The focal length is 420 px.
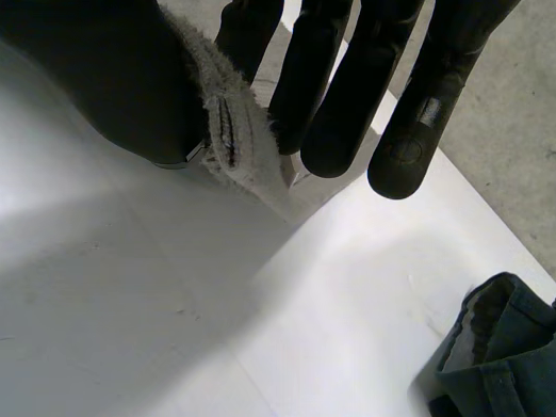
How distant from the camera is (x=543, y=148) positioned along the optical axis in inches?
22.39

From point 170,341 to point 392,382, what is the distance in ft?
0.446

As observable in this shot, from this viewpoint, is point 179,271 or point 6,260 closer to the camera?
point 6,260

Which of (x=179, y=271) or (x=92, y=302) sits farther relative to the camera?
(x=179, y=271)

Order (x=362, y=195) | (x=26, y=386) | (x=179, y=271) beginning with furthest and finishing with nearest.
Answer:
(x=362, y=195)
(x=179, y=271)
(x=26, y=386)

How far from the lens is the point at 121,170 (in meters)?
0.200

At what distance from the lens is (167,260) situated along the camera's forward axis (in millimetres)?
187

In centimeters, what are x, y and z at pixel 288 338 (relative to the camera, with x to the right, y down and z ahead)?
(0.5, 6.3, 20.8)

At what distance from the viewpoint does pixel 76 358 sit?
0.461ft

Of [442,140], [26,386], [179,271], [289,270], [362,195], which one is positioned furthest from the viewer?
[442,140]

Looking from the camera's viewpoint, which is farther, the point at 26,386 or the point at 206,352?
the point at 206,352

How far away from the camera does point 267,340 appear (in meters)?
0.198

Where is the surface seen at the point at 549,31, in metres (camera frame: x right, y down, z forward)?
(0.346, -0.226, 0.529)

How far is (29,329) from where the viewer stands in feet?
0.446

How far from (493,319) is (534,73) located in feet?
1.321

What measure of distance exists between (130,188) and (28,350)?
0.279 feet

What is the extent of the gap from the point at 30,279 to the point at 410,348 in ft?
0.723

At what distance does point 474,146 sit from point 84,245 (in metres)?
0.584

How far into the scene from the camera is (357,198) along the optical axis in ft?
1.122

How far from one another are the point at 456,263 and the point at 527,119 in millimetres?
296

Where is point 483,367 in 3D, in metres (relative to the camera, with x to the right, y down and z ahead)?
(0.098, 0.076, 0.206)

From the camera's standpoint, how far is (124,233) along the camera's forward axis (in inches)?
7.08

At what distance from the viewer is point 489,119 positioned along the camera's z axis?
0.592 m
